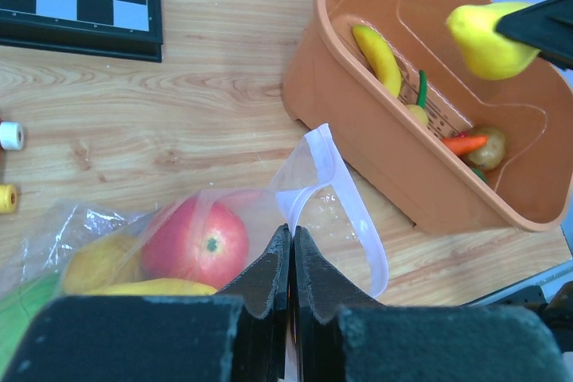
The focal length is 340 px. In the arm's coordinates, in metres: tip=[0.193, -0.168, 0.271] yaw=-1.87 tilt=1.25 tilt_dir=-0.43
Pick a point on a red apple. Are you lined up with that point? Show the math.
Red apple: pixel (196, 248)
Spot straight below the gripper: (204, 281)
Gap right in the picture ≈ -0.030 m
Gap up in the picture ≈ 0.008 m
Picture right, in the arm's axes = (cos(yaw), sin(yaw)) = (cos(-1.87), sin(-1.87)) = (-0.295, -0.956)
Picture up, in the arm's axes = (-sin(yaw), cos(yaw)) = (0.956, -0.295)
Move = gap right * picture right + gap up * picture up = -0.030 * (-0.295, -0.956) + 0.008 * (0.956, -0.295) = (0.016, 0.026) m
New position = tip + move = (0.193, -0.168) + (0.016, 0.026) = (0.209, -0.142) m
Distance to move = sqrt(0.016^2 + 0.026^2) = 0.031 m
Lined up (within 0.02 m)? 0.031 >= 0.02, so no
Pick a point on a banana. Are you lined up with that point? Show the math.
Banana: pixel (375, 48)
Spot straight below the gripper: (204, 281)
Gap right in the picture ≈ 0.205 m
Gap up in the picture ≈ 0.342 m
Picture right, in the arm's axes = (cos(yaw), sin(yaw)) = (cos(-1.87), sin(-1.87)) = (-0.295, -0.956)
Picture up, in the arm's axes = (-sin(yaw), cos(yaw)) = (0.956, -0.295)
Move = gap right * picture right + gap up * picture up = 0.205 * (-0.295, -0.956) + 0.342 * (0.956, -0.295) = (0.266, -0.297) m
New position = tip + move = (0.193, -0.168) + (0.266, -0.297) = (0.459, -0.465) m
Distance to move = sqrt(0.266^2 + (-0.297)^2) = 0.399 m
Lined up (within 0.02 m)? 0.399 >= 0.02, so no
